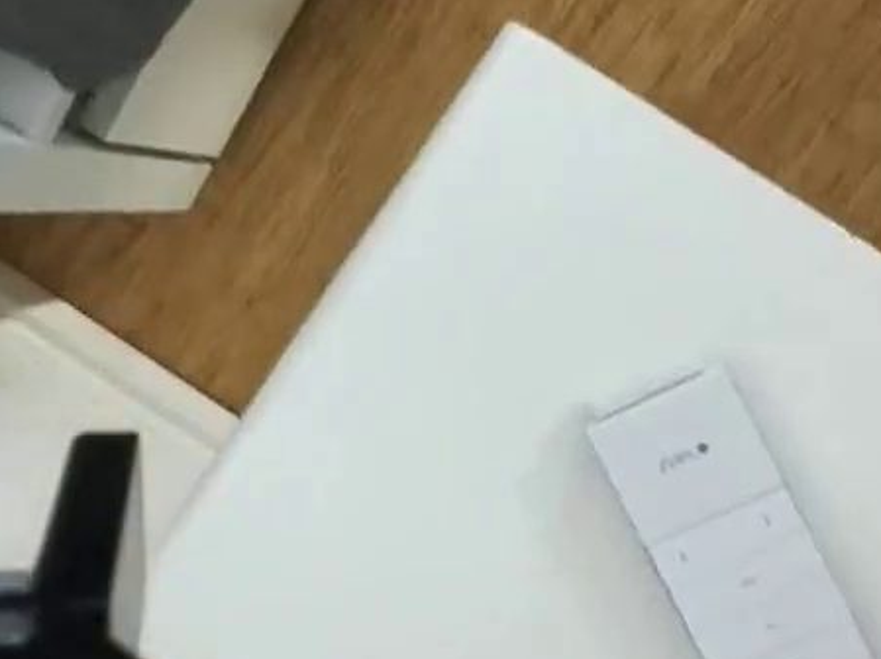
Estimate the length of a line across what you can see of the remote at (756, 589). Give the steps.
Real span: about 4.2 cm
Edge pixels: (685, 626), (823, 555)
Apparent span = sqrt((823 - 685)^2 + (626 - 555)^2) = 155 px
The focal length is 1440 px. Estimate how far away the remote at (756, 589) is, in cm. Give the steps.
Depth = focal length * real span / apparent span = 1440 * 4.2 / 155 = 39.0 cm
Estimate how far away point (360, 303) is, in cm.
42.9
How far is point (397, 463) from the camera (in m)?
0.430
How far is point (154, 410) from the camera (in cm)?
105.5
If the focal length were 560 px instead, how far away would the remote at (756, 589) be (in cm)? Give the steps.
Depth = focal length * real span / apparent span = 560 * 4.2 / 155 = 15.2 cm
